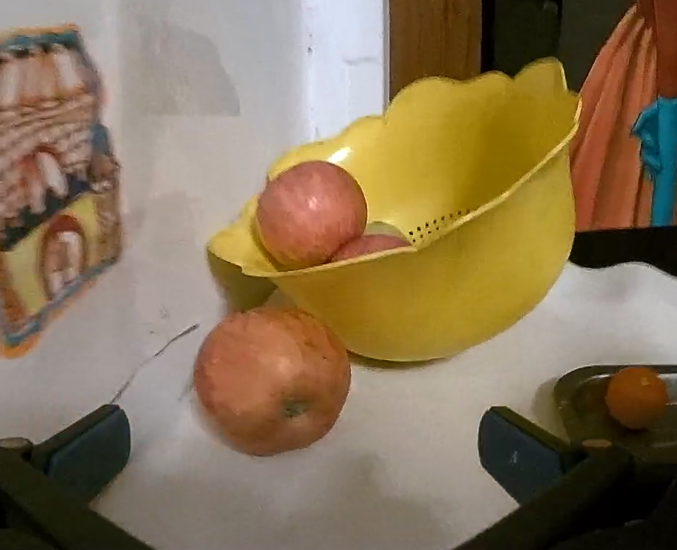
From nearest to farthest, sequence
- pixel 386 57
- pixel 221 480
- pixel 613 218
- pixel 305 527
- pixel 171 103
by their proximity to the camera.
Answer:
pixel 305 527, pixel 221 480, pixel 171 103, pixel 386 57, pixel 613 218

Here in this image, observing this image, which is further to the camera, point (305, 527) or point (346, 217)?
point (346, 217)

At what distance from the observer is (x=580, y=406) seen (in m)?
0.258

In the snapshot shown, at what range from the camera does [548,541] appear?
0.067m

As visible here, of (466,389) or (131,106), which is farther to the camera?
(466,389)

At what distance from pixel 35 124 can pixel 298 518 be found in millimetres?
179

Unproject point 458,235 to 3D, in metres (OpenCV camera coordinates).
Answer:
(0.047, -0.015, 0.212)

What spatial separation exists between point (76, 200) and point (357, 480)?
0.536 ft

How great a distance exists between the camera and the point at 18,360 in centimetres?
15.9

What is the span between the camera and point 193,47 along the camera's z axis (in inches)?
10.15

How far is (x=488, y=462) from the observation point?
140mm

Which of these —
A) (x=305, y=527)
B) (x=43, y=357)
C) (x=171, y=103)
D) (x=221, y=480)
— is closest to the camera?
(x=43, y=357)

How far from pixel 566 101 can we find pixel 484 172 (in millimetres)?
101

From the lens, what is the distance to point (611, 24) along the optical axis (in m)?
0.641

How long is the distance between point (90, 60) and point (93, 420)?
137 mm

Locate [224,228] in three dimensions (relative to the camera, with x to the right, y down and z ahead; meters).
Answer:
(-0.067, -0.027, 0.316)

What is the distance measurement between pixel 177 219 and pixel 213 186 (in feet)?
0.142

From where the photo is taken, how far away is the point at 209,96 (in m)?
0.283

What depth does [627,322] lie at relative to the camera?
351 mm

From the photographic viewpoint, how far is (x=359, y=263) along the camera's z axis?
21.5cm

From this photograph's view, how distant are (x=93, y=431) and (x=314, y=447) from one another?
0.465ft

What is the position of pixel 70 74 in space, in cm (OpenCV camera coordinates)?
(-9.7, -7.4, 17.3)

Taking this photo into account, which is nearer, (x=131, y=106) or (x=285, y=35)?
(x=131, y=106)
